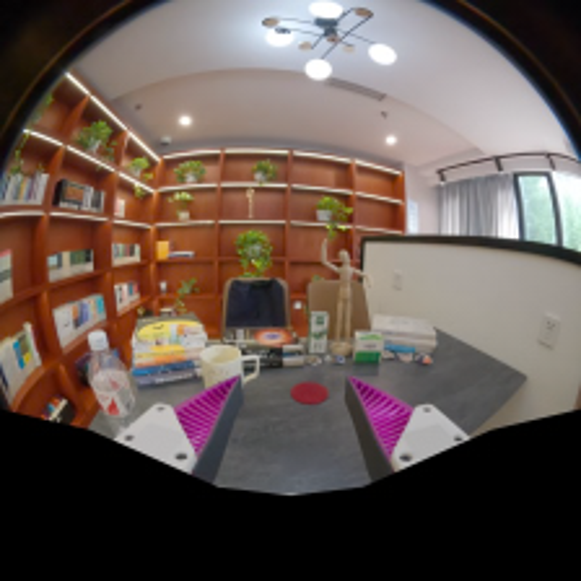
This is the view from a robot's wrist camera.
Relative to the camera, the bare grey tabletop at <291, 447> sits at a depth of 0.3 m.
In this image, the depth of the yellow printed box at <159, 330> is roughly 0.5 m.
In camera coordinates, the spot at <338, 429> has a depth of 0.4 m.
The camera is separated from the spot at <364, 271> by 1.6 m.
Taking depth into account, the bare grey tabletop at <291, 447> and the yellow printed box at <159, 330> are 0.5 m apart.
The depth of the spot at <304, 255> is 2.7 m.
